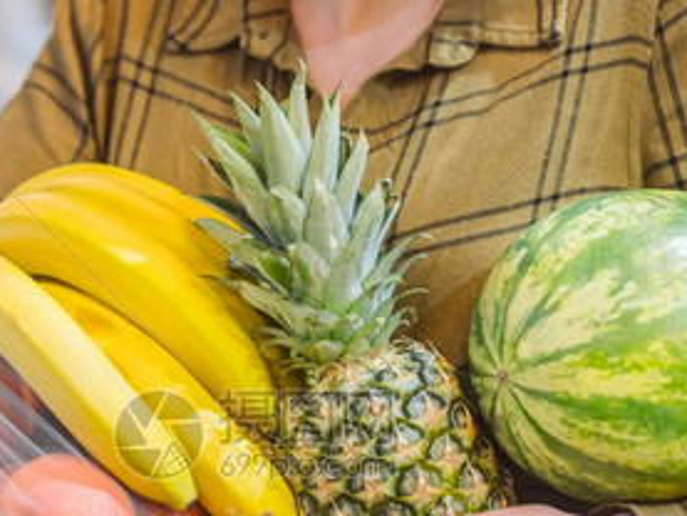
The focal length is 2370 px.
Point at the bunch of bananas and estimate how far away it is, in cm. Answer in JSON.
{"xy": [127, 333], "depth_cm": 122.1}
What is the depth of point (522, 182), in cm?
131.9
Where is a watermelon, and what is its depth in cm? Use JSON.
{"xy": [646, 346], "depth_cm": 117.6}
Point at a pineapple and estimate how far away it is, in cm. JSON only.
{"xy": [345, 343], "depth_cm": 121.4}
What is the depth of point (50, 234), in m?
1.241
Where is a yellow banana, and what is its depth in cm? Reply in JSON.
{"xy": [127, 284], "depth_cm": 122.8}
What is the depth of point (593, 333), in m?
1.186
